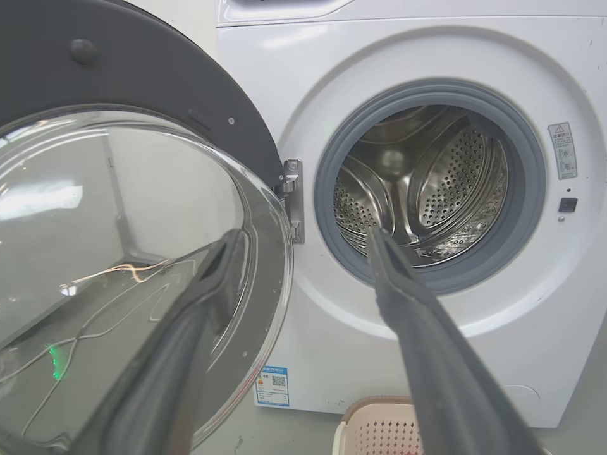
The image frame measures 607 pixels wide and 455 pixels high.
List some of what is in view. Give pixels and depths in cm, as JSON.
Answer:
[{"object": "door", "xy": [4, 64], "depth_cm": 19.2}]

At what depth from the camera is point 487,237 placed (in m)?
0.515

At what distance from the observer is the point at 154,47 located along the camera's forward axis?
26.2 cm

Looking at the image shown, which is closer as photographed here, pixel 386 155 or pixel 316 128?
pixel 316 128

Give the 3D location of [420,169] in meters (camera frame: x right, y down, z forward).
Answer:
(0.311, -0.153, 0.818)

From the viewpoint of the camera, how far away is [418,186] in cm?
83.6

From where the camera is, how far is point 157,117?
0.271 meters

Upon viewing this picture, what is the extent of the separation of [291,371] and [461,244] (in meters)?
0.402

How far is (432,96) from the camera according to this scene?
41.4 centimetres

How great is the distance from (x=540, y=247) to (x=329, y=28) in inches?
17.78

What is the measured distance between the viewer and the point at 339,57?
1.319ft

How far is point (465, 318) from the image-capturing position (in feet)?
1.756

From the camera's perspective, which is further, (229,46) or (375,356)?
(375,356)

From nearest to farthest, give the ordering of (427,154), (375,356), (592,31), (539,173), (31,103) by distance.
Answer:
(31,103), (592,31), (539,173), (375,356), (427,154)

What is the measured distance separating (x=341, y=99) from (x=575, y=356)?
23.29 inches

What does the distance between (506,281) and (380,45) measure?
416 mm

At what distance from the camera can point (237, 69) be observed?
1.394 ft

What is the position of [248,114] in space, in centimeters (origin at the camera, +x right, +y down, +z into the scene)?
(-6.4, -13.1, 36.0)
